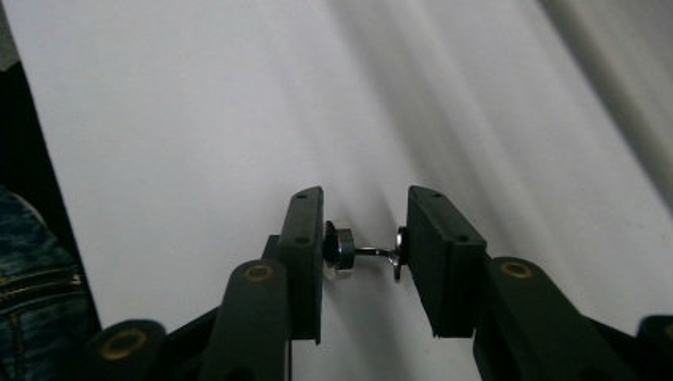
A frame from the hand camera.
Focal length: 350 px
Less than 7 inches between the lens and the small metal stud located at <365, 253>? yes
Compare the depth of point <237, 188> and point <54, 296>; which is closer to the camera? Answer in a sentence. That's point <237, 188>.
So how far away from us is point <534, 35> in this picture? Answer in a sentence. I'd say 5.0 inches.
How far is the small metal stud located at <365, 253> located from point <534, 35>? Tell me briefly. Around 4.0 inches.
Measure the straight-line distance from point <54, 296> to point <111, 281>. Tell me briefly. Straight line: 3.7 inches.
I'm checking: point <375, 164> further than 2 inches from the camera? yes
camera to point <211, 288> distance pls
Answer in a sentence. It's 4.5 inches away.
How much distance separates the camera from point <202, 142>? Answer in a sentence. The camera is 4.8 inches from point <202, 142>.
